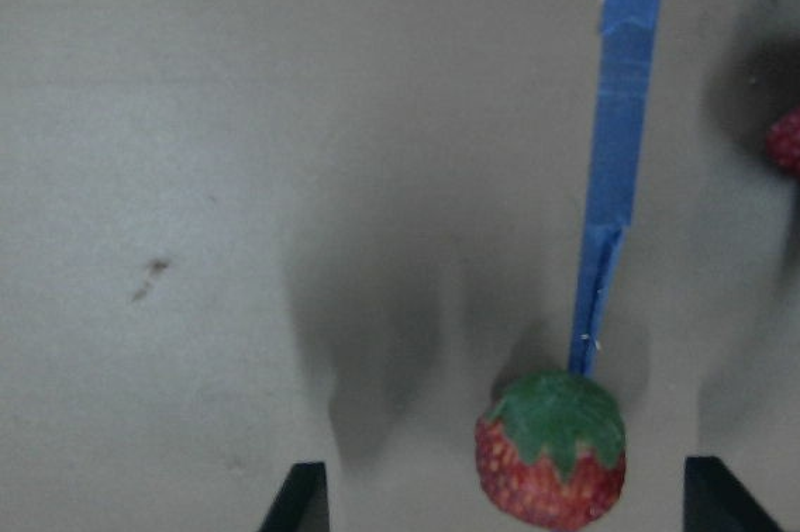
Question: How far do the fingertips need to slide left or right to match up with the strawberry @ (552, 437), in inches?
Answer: 0.3 inches right.

